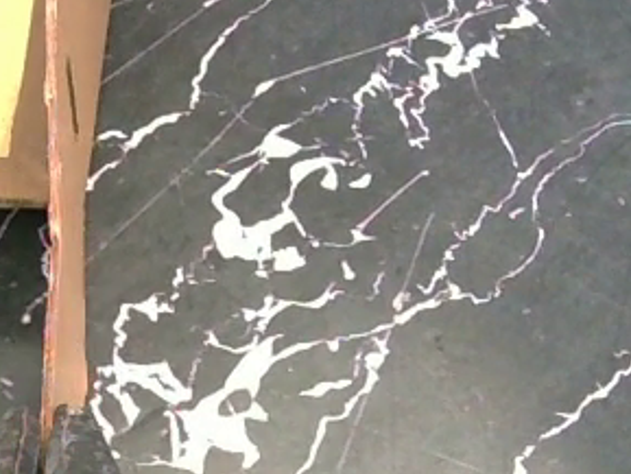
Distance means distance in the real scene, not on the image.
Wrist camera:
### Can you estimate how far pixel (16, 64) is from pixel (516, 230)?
14.6 cm

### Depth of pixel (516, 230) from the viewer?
26.5 cm

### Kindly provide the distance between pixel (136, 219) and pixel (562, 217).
11.1 cm

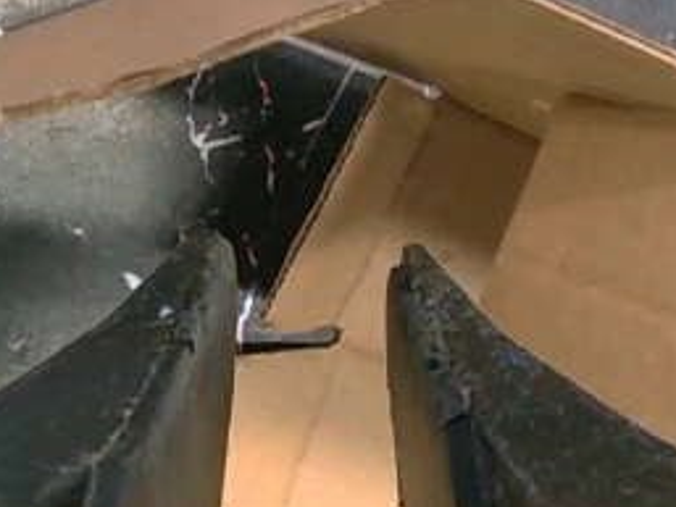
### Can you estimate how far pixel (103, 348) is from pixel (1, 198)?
8.2 cm

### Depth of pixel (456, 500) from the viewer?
8.2 cm

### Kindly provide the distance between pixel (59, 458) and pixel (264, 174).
12.5 cm

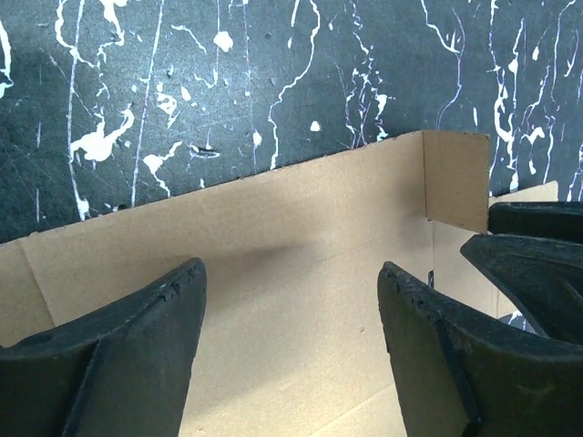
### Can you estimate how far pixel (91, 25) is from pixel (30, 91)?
2.7 cm

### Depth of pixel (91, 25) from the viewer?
11.9 cm

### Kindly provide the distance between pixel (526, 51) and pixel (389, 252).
14.2 cm

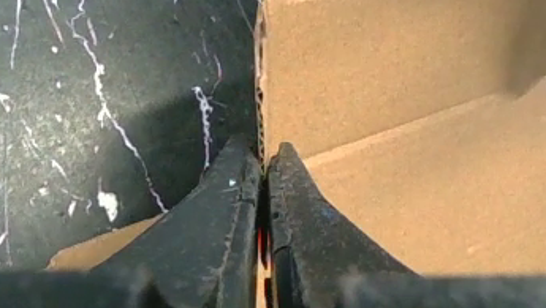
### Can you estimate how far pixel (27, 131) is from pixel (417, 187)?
11.8 cm

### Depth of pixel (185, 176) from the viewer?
22.5 cm

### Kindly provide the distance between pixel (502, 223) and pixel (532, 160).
2.4 cm

